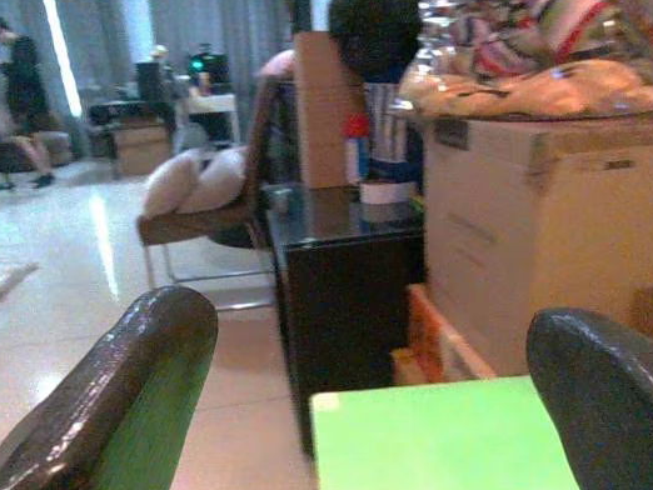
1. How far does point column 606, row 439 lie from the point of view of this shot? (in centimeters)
7.4cm
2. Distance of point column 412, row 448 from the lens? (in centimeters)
42.6cm
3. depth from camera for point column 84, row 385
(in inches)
2.6in
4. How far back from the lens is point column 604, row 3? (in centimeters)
57.0cm
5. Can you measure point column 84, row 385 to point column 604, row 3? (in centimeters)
67.6cm
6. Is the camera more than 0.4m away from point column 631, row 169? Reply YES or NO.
YES
